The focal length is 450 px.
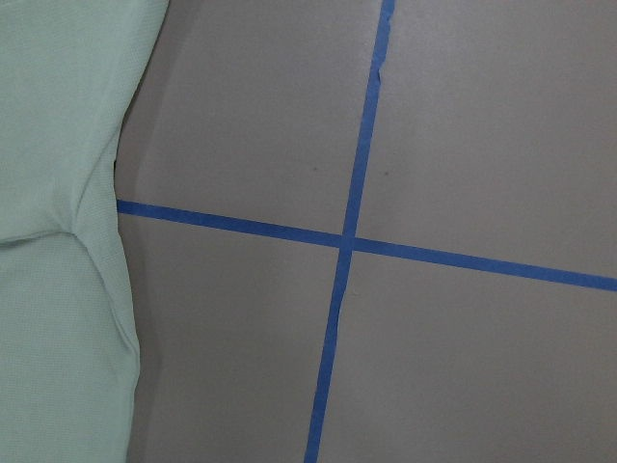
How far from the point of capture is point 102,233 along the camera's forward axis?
0.325 meters

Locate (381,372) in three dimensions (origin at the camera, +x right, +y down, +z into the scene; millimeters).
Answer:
(54, 109, 339)

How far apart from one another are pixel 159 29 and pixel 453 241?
278 millimetres

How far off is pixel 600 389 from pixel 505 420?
0.077m

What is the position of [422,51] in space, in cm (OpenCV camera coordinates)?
(8.7, -13.7, 34.3)

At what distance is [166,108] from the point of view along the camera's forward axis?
340 mm

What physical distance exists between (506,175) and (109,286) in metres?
0.309

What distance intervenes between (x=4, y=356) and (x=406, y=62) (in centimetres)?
37.7

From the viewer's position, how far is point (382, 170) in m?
0.341

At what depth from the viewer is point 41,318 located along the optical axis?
332mm

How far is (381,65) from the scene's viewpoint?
13.48 inches

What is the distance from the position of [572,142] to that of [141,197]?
33.4cm

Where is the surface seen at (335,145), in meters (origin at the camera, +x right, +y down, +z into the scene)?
(0.020, -0.065, 0.341)

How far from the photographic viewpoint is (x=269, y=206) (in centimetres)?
33.9

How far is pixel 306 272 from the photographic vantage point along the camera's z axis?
1.113 feet

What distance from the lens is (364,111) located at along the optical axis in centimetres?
34.2

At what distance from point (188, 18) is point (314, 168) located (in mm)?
150

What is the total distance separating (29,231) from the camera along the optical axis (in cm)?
33.2
